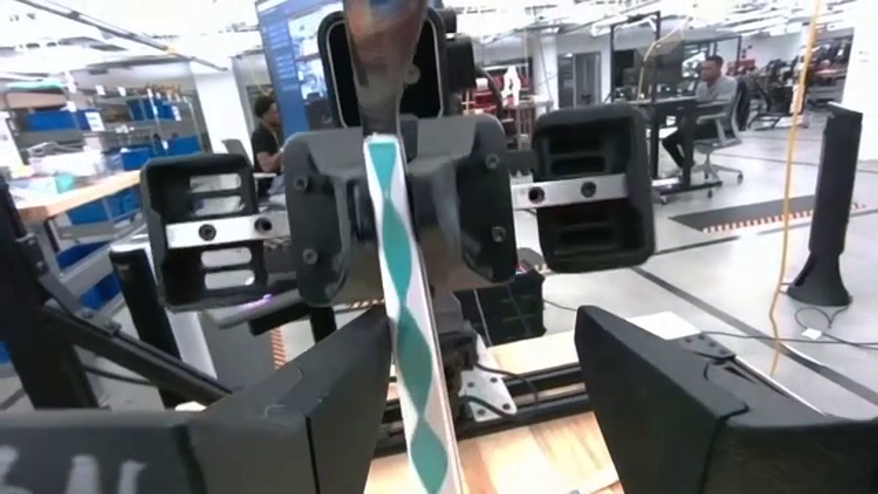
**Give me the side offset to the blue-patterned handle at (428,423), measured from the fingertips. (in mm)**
left 15 millimeters

